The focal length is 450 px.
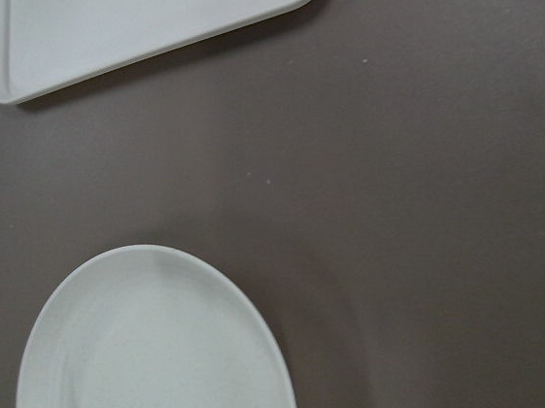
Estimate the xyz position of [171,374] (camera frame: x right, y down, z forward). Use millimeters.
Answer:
(-63, 107, 280)

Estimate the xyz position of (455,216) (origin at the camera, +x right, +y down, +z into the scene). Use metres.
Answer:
(0.094, 0.006, 0.231)

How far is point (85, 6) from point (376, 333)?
325mm

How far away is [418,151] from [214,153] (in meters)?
0.13

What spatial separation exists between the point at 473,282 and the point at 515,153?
68mm

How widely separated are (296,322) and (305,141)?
106 mm

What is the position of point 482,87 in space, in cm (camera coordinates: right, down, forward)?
(10.9, -6.0, 23.4)

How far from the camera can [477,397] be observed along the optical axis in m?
0.22

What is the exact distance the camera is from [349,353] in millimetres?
243

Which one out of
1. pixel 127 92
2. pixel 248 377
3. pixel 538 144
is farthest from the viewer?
pixel 127 92

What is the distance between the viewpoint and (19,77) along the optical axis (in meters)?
0.38

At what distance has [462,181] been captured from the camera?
23.2 centimetres

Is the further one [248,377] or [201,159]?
[201,159]

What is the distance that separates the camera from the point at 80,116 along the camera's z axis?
34.4 cm

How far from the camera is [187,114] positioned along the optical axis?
0.30 metres

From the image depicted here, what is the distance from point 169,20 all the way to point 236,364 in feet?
0.78

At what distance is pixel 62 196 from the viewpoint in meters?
0.34

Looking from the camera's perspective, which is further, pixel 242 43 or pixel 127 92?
pixel 127 92

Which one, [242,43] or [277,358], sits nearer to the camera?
[277,358]

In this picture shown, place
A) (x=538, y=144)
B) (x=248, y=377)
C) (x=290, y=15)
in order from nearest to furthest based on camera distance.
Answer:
1. (x=538, y=144)
2. (x=248, y=377)
3. (x=290, y=15)

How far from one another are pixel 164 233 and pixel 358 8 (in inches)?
7.34

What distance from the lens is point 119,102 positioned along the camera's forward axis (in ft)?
1.08

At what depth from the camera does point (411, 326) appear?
0.23 m
